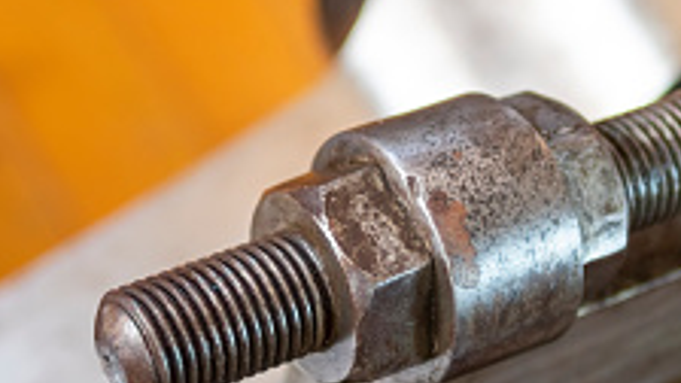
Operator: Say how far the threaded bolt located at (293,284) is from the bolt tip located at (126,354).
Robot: ~3.1 cm
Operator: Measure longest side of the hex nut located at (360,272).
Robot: ~3.5 cm
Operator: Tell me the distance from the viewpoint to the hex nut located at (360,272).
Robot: ~48.7 cm
